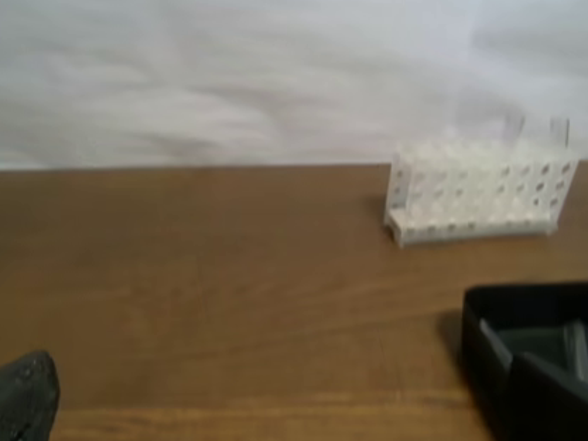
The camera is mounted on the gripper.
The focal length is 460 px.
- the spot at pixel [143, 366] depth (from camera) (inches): 13
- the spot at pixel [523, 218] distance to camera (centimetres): 50
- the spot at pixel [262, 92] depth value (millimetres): 586
